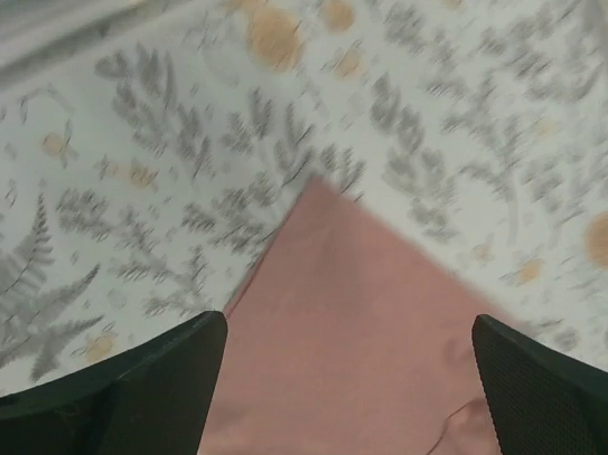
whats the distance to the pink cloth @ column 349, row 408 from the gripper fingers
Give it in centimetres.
15 cm.

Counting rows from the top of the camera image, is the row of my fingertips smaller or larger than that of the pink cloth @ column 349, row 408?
Smaller.

